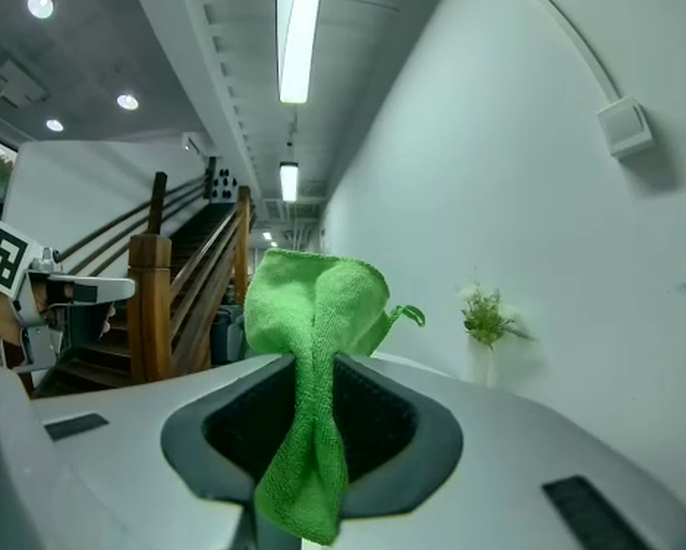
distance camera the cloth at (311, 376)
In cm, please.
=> 10.3 centimeters
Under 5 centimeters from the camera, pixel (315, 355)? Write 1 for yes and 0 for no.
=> 0
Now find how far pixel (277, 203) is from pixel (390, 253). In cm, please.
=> 294.8 centimeters
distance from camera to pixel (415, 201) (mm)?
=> 968 millimeters
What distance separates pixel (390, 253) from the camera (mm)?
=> 1263 millimeters
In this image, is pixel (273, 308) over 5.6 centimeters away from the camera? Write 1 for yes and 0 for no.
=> 1
